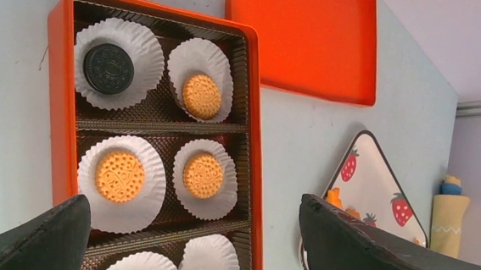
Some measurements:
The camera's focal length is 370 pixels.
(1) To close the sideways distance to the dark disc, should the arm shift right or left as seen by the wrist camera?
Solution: left
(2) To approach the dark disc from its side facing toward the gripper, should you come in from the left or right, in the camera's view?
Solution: right
